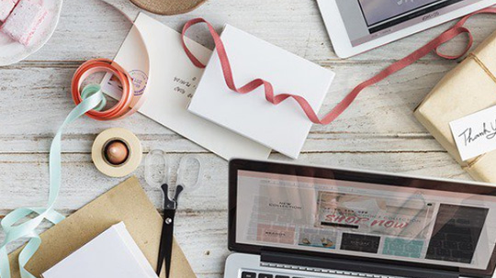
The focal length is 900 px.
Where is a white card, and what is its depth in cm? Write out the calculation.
Pixel: (177, 88)
Edges: (129, 31), (251, 158)
Apparent size = √((251 − 129)² + (158 − 31)²) = 176 px
True size ≈ 20.7 cm
Distance = focal length × true size ÷ apparent size = 900 × 20.7 ÷ 176 = 105.9 cm
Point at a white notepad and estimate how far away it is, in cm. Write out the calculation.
Pixel: (253, 104)
Edges: (206, 71), (318, 111)
Apparent size = √((318 − 206)² + (111 − 71)²) = 119 px
True size ≈ 14.0 cm
Distance = focal length × true size ÷ apparent size = 900 × 14.0 ÷ 119 = 105.9 cm
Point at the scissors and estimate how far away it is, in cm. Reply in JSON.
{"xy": [168, 201], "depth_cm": 106.5}
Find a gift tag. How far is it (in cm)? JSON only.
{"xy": [490, 129], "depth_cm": 103.8}
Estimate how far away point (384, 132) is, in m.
1.079
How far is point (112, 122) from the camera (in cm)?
106.6
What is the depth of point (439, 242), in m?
1.021
